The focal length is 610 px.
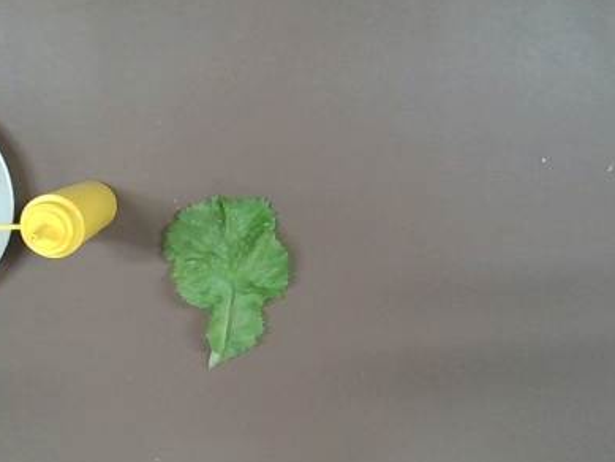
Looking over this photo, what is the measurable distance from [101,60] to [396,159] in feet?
0.943

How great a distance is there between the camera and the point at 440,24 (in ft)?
1.907

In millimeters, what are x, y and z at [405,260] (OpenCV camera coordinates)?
(94, 30, 612)

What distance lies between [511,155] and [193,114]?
0.302 meters

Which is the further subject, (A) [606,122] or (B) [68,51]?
(A) [606,122]

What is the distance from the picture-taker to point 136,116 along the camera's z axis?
564 mm

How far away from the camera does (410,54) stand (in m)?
0.583

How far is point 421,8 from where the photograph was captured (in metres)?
0.577

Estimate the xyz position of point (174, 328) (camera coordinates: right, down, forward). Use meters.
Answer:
(-0.133, 0.098, 0.599)

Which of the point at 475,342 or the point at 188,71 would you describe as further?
the point at 475,342

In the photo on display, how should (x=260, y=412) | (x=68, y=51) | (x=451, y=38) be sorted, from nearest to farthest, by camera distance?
1. (x=68, y=51)
2. (x=451, y=38)
3. (x=260, y=412)

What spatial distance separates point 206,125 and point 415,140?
196mm

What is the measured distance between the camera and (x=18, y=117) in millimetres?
552

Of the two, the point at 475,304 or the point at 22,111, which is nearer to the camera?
the point at 22,111

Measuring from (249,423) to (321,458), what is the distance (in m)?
0.087

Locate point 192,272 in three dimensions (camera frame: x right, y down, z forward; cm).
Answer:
(-11.0, 4.0, 57.4)

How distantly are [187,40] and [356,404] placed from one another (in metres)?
0.393

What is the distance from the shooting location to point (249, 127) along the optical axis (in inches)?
22.72

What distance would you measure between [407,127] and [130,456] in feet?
1.424

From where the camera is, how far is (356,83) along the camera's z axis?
22.89 inches

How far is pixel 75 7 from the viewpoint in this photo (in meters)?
0.543

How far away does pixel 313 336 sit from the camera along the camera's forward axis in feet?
2.019

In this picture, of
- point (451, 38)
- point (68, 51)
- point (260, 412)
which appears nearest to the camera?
point (68, 51)
